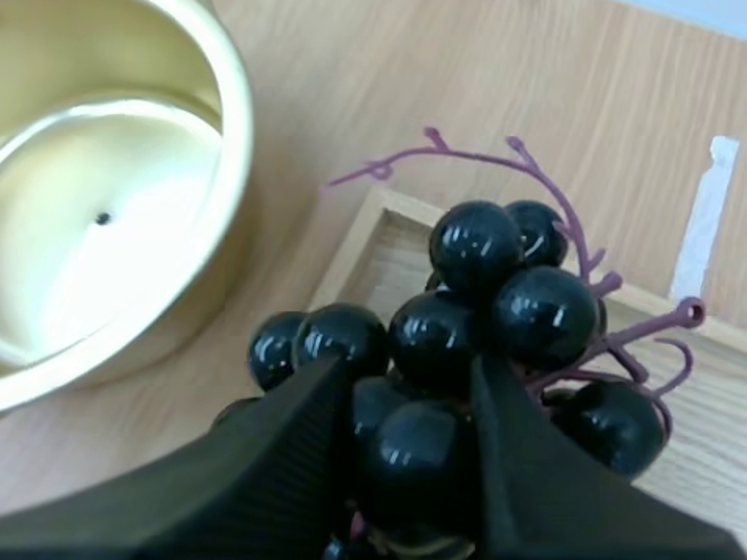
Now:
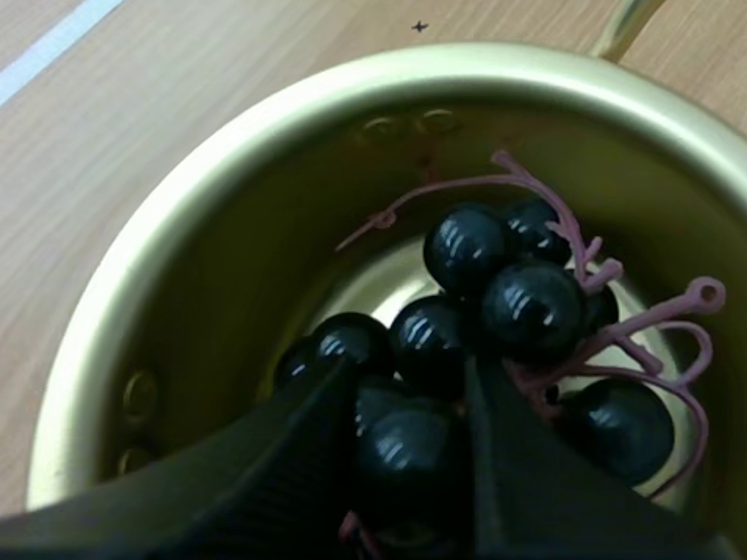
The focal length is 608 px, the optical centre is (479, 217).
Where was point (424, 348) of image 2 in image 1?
moved
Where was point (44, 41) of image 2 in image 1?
out of view
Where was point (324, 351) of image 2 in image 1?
on the gripper
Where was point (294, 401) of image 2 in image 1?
on the gripper
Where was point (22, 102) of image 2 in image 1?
out of view
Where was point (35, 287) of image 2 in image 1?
out of view
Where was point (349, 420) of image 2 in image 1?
on the gripper
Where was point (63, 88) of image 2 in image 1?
out of view
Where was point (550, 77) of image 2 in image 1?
out of view
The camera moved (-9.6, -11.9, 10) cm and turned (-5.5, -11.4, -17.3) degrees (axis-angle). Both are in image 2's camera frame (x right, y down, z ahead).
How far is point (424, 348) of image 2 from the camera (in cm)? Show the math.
In image 1: it moved, so can't triangulate
Depth by eye ≈ 12.2 cm
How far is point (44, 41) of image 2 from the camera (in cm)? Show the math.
In image 1: out of view, so can't triangulate
Depth by eye ≈ 22.8 cm
